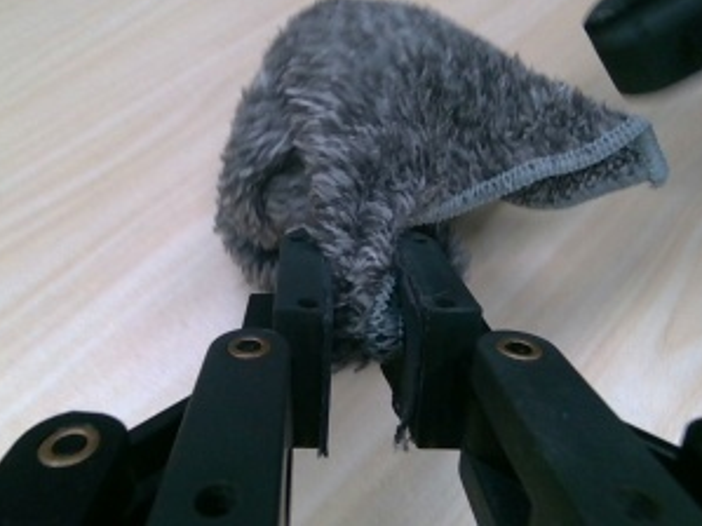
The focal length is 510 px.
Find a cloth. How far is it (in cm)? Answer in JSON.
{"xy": [400, 127], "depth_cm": 10.8}
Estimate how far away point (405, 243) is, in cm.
10.0
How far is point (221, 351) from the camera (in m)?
0.07
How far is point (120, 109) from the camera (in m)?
0.24
